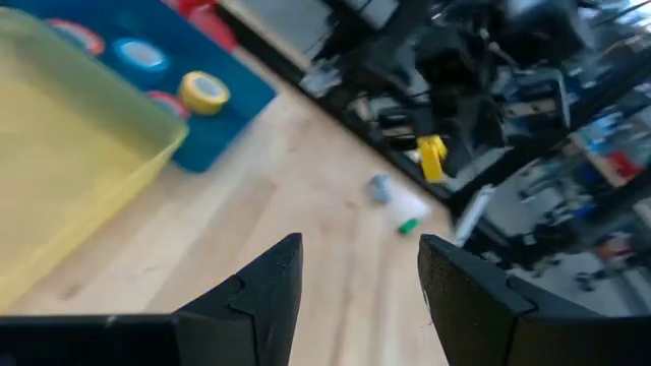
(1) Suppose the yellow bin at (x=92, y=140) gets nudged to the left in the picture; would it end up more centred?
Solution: No.
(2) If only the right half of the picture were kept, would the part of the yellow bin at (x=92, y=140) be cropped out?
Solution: Yes.
